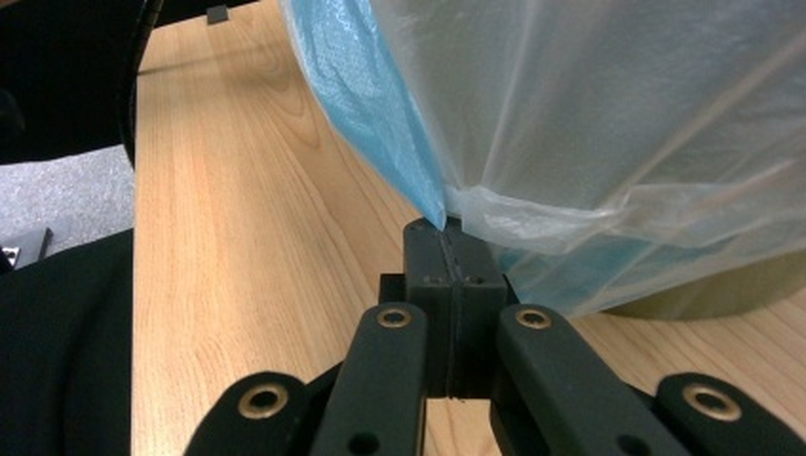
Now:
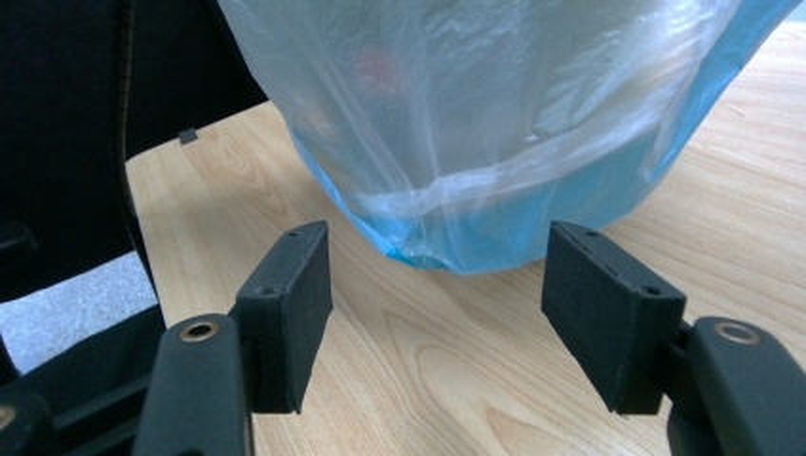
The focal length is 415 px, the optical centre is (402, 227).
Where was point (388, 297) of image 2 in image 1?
hidden
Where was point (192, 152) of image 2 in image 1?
[218, 37]
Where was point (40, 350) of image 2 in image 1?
[71, 213]
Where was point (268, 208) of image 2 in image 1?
[297, 135]
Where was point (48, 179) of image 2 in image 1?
[78, 38]
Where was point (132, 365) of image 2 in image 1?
[107, 302]
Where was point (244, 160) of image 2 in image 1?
[277, 60]
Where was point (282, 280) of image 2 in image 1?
on the gripper
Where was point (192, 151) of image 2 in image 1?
[219, 35]
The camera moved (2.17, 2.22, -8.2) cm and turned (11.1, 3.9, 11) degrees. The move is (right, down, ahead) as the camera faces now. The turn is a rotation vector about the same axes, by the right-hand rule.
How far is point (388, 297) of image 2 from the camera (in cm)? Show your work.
Match in image 1: hidden, so can't triangulate
Estimated depth ~ 21.9 cm
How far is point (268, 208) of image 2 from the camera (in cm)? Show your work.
Match in image 1: (297, 135)
Lens distortion: small
Corrected for the turn = (297, 135) rotated by (-11.1, -3.9, -11) degrees = (261, 240)
Disparity in y = 240 - 208 = 32 px
Pixels from centre = 240 - 227 = 13 px
Depth = (focal length * move down - pixels from centre * move ahead) / disparity = (415 * 2.22 - 13 * (-8.2)) / 32 = (921.3 - (-106.6)) / 32 = 1027.9 / 32 = 32.1 cm
